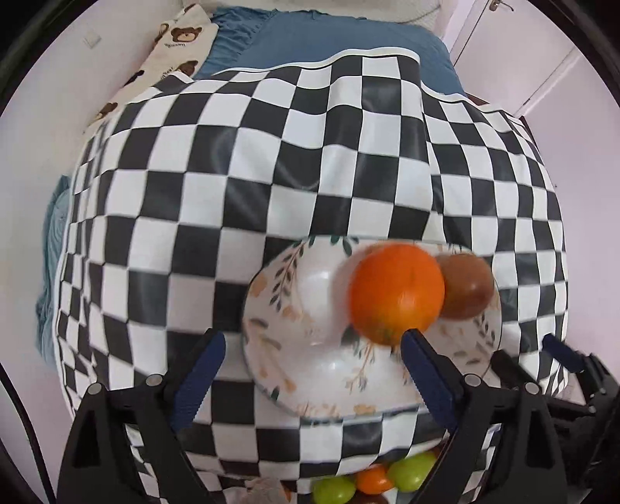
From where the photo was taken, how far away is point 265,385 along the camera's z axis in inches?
6.43

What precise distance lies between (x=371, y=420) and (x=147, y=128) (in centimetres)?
32.8

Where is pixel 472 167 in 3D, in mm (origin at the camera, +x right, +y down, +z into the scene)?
(174, -104, 200)

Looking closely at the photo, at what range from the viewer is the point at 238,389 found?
0.559ft

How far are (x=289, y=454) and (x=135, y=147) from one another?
11.82 inches

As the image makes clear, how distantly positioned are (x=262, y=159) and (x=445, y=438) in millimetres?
323

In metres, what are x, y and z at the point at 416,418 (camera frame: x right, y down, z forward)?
(0.098, 0.145, 0.173)

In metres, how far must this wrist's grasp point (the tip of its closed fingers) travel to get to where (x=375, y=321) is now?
0.049

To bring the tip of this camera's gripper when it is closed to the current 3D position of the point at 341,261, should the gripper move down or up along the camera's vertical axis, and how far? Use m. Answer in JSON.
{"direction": "up", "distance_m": 0.036}

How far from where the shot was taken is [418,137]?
0.586 ft

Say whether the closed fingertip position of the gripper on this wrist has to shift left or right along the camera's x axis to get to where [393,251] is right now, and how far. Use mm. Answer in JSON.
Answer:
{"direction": "right", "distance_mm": 59}

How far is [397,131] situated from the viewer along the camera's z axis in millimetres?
178

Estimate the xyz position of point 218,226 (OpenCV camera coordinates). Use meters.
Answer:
(-0.075, -0.029, 0.180)

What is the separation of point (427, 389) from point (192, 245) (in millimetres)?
180

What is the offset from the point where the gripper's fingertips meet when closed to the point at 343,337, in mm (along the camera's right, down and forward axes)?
(28, 29, 65)

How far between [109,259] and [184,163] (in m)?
0.104

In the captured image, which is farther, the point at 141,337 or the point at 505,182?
the point at 505,182

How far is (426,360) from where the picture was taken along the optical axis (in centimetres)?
8.3

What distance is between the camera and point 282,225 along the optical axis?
19.1 centimetres

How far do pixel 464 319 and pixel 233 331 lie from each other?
0.203 m

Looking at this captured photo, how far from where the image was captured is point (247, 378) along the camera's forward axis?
175 millimetres

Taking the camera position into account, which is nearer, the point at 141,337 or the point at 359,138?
the point at 141,337

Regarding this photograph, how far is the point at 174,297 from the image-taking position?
0.160 meters

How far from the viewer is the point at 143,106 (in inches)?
5.96

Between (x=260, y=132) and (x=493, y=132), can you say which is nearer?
(x=260, y=132)
